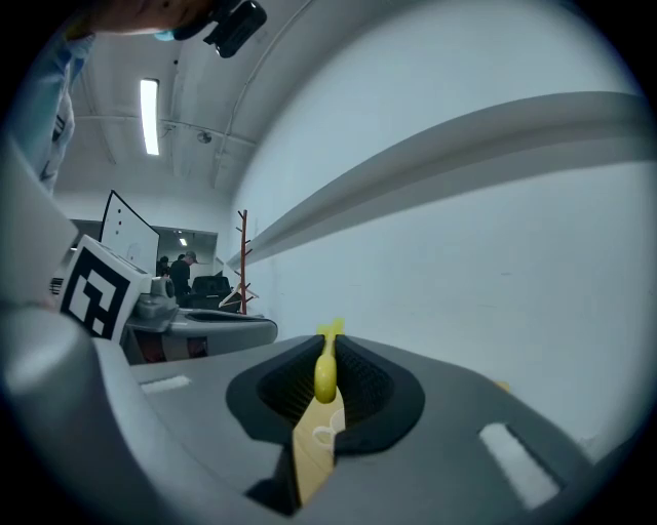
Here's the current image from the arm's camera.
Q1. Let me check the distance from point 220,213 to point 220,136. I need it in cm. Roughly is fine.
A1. Roughly 168 centimetres.

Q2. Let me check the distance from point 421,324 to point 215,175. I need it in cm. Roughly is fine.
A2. Roughly 379 centimetres.

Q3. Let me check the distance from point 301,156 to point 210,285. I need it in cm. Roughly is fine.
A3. Roughly 116 centimetres.

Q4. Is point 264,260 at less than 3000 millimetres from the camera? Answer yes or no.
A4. yes

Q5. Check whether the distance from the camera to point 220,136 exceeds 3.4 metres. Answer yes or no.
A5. no

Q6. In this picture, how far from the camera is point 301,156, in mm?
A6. I'd say 792 millimetres.

